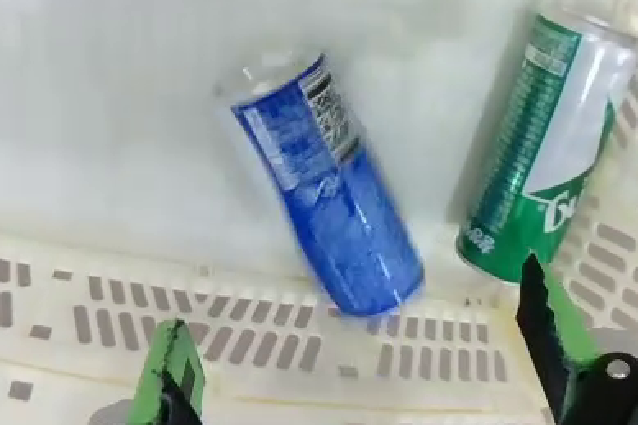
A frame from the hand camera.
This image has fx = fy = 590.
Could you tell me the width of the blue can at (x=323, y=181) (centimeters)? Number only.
4.4
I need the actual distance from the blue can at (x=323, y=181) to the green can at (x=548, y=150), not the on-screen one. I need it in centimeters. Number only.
10.3
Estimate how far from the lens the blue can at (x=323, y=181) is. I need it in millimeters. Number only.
253
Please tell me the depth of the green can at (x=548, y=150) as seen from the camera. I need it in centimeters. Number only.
25.6
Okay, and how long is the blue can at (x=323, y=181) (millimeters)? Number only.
137
